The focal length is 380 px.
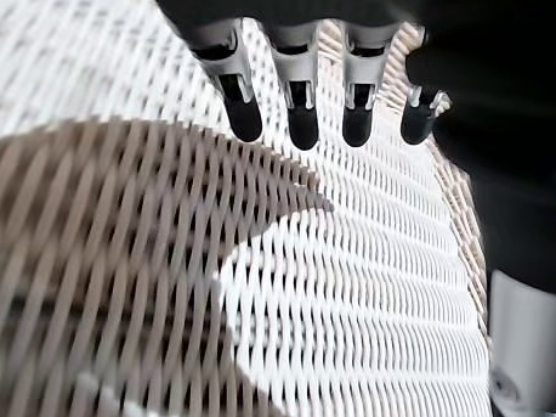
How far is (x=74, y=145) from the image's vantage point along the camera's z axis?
13.1 centimetres

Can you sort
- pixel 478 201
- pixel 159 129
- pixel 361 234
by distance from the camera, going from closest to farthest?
1. pixel 478 201
2. pixel 159 129
3. pixel 361 234

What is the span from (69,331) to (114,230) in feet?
0.108

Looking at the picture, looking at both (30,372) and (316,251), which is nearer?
(30,372)

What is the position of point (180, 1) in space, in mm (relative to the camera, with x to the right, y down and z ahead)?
(-19, -40, 82)

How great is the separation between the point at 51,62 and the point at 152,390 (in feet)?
0.368

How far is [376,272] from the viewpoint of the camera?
196 mm

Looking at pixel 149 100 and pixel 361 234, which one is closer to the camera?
pixel 149 100

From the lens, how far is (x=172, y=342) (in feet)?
0.383

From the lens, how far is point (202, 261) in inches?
5.37

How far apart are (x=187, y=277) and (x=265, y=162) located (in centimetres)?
7.4

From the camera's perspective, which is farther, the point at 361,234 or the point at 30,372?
the point at 361,234

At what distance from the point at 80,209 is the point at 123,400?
5.7 cm

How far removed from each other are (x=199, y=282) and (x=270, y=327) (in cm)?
3.2

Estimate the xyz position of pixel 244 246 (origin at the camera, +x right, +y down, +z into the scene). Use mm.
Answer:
(-13, 15, 152)

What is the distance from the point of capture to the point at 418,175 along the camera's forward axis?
0.275 meters

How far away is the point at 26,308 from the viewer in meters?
0.102

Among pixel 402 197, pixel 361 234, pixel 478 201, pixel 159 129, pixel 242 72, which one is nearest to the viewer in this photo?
pixel 478 201

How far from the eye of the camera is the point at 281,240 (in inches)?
6.52

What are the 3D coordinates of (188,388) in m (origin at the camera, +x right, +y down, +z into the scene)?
(-0.027, 0.055, 0.113)

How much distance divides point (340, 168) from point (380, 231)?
44 millimetres

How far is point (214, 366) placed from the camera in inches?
4.74

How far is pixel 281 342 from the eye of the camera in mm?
140
